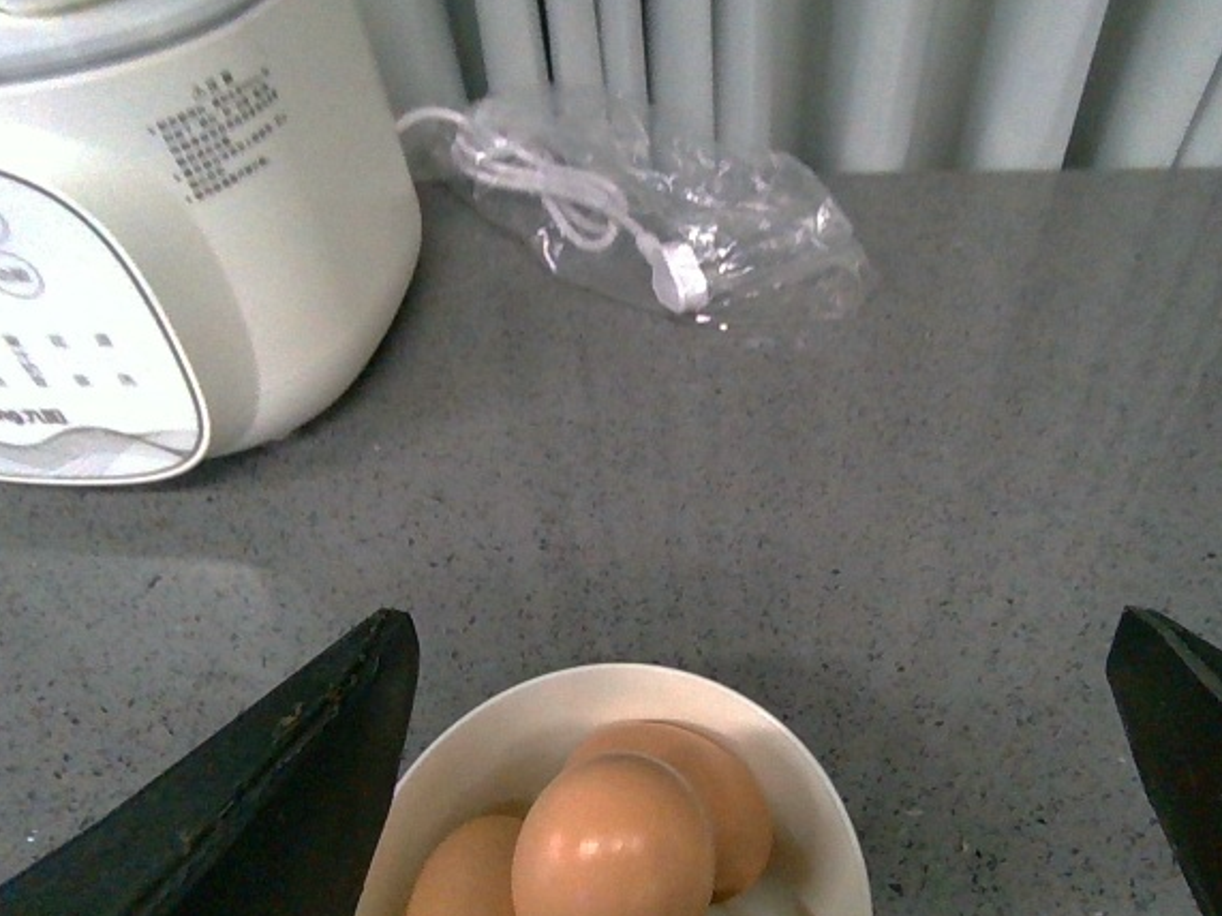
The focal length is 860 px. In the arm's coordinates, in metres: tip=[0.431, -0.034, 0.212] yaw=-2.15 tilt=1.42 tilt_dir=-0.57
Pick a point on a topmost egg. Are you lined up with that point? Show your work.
Topmost egg: at (617, 861)
Spot straight below the gripper: below the picture
Offset right in the picture ≈ -0.025 m
Offset up in the picture ≈ 0.012 m
Picture right, in the arm's axes = (cos(yaw), sin(yaw)) = (cos(-2.15), sin(-2.15)) = (-0.547, -0.837)
Picture up, in the arm's axes = (-sin(yaw), cos(yaw)) = (0.837, -0.547)
Move = offset right × picture right + offset up × picture up = -0.025 × (-0.547, -0.837) + 0.012 × (0.837, -0.547) = (0.024, 0.014) m
Target = tip + move = (0.431, -0.034) + (0.024, 0.014) = (0.455, -0.020) m
Distance to move = √(0.024² + 0.014²) = 0.028 m
Lined up (within 0.02 m)? 0.028 ≥ 0.02, so no
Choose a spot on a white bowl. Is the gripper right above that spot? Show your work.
White bowl: at (797, 820)
Spot straight below the gripper: below the picture
Offset right in the picture ≈ 0.014 m
Offset up in the picture ≈ 0.041 m
Picture right, in the arm's axes = (cos(yaw), sin(yaw)) = (cos(-2.15), sin(-2.15)) = (-0.547, -0.837)
Picture up, in the arm's axes = (-sin(yaw), cos(yaw)) = (0.837, -0.547)
Move = offset right × picture right + offset up × picture up = 0.014 × (-0.547, -0.837) + 0.041 × (0.837, -0.547) = (0.027, -0.034) m
Target = tip + move = (0.431, -0.034) + (0.027, -0.034) = (0.458, -0.068) m
Distance to move = √(0.027² + (-0.034)²) = 0.043 m
Lined up (within 0.02 m)? 0.043 ≥ 0.02, so no
